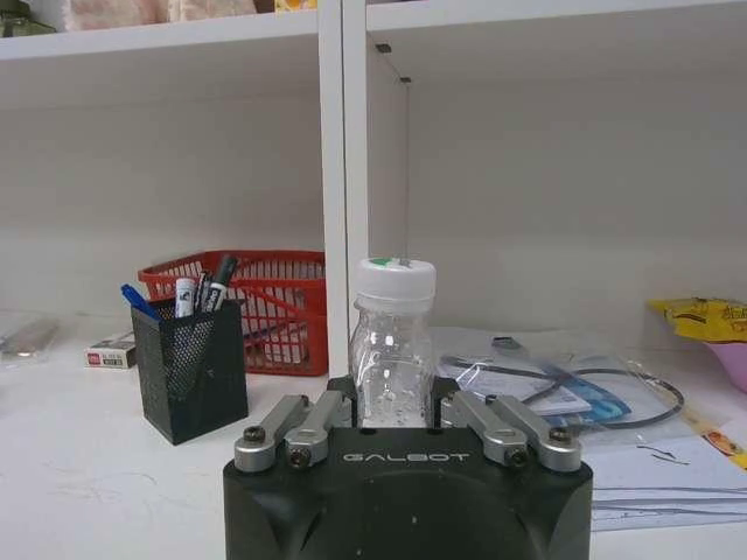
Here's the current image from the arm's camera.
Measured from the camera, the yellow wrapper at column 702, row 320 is 464mm away.
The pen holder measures 91mm across.
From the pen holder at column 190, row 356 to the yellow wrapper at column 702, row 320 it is 497mm.
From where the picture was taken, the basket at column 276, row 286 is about 461mm away.
